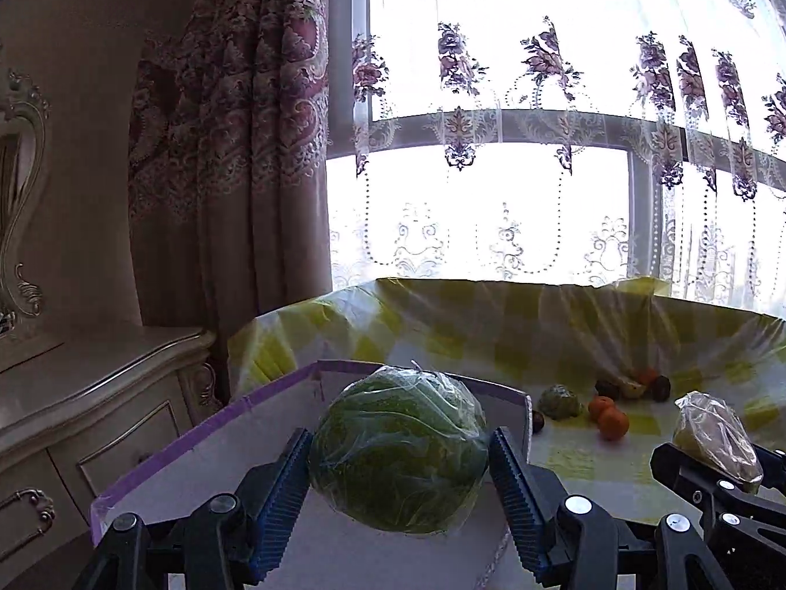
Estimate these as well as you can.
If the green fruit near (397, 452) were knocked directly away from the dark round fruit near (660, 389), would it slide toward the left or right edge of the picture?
left
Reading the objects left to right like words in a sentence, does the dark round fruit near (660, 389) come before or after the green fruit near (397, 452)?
after
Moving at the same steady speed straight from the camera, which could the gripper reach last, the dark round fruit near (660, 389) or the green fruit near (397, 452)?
the dark round fruit
